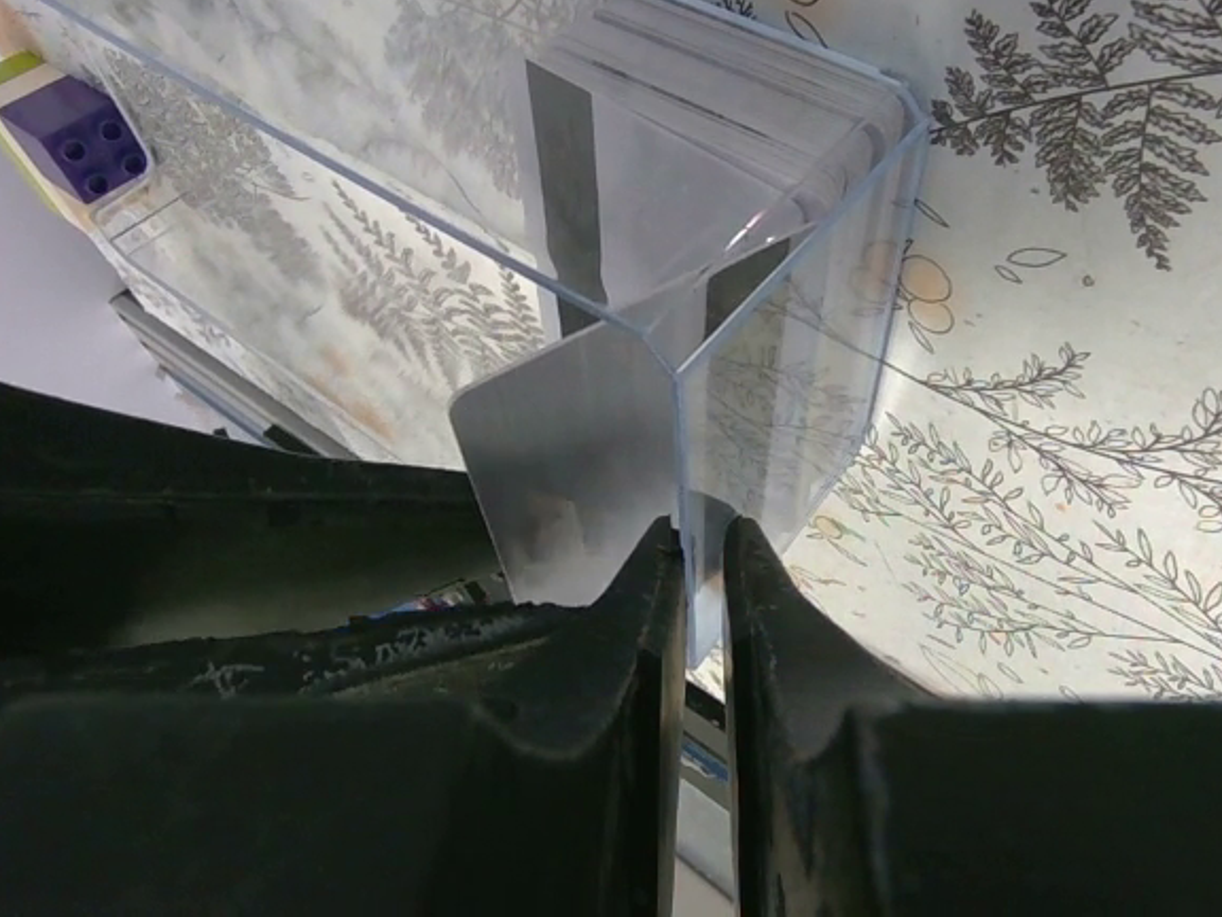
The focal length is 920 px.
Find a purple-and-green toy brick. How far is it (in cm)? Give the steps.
Pixel: (68, 122)
Edges: (40, 88), (115, 191)
Span in pixels = √((115 - 40)² + (191 - 88)²) = 127 px
Actual span ≈ 4.9 cm
Depth = focal length · actual span / span in pixels = 920 · 4.9 / 127 = 35.5 cm
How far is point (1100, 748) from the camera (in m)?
0.03
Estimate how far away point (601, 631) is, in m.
0.10
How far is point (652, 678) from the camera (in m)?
0.08
